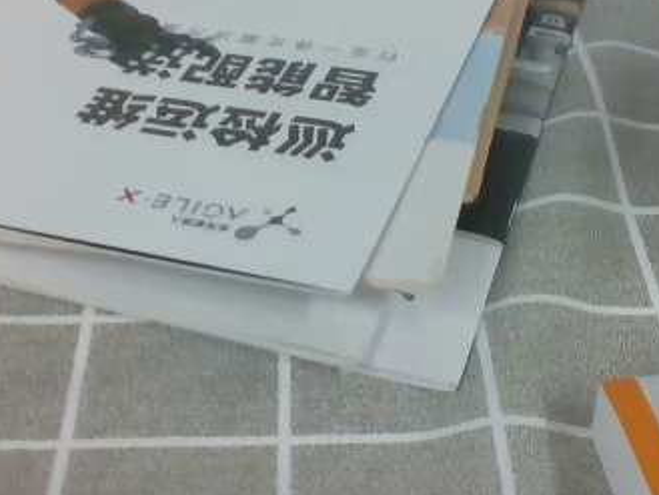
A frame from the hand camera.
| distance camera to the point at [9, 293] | 31 cm |
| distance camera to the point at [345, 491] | 26 cm |
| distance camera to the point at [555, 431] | 27 cm |
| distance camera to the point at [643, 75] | 38 cm |
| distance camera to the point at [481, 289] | 30 cm |
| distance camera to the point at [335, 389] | 28 cm |
